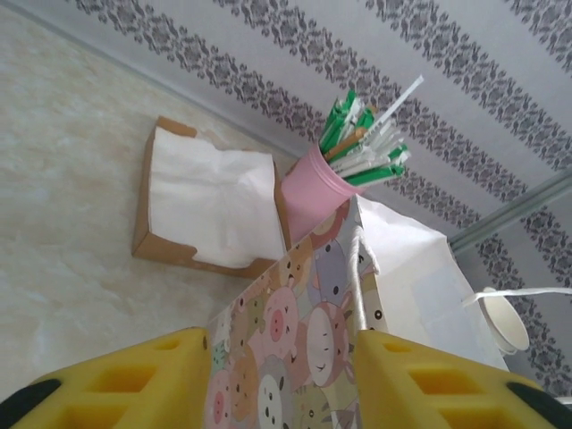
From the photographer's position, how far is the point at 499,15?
59.3cm

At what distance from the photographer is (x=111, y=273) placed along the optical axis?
398 mm

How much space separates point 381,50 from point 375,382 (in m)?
0.68

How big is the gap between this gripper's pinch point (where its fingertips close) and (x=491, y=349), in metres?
0.23

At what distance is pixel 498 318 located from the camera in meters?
0.49

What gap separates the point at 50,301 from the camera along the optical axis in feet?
1.14

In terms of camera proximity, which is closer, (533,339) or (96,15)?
(96,15)

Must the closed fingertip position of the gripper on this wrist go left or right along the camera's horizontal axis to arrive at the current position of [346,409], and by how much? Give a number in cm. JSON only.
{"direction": "right", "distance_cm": 3.8}

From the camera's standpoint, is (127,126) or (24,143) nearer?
(24,143)

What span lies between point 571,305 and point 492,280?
7.17 inches

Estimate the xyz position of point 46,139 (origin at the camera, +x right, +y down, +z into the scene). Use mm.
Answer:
(-299, -99, 444)

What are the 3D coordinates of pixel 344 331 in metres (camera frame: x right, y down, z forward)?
(0.041, 0.073, 0.224)

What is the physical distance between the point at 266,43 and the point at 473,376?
653 millimetres

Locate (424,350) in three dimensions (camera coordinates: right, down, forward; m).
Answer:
(0.032, 0.029, 0.077)

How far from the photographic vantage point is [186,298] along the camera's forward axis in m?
0.43

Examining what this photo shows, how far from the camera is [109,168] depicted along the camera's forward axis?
1.561 feet

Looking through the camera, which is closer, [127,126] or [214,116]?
[127,126]

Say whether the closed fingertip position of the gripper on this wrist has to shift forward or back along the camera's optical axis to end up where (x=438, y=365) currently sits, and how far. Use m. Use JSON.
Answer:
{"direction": "back", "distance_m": 0.022}

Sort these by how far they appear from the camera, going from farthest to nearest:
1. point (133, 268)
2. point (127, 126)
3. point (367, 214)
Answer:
1. point (127, 126)
2. point (133, 268)
3. point (367, 214)

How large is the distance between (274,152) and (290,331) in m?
0.51

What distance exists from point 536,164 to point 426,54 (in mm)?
429

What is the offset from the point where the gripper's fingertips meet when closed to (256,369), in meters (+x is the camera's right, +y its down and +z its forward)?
(-0.021, 0.097, 0.209)

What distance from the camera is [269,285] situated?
33.1 cm

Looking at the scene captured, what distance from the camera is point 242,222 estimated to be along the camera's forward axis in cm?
48.7

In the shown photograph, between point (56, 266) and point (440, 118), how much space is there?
0.73 metres

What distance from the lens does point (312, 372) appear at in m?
0.24

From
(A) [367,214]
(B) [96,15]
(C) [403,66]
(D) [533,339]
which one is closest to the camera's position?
(A) [367,214]
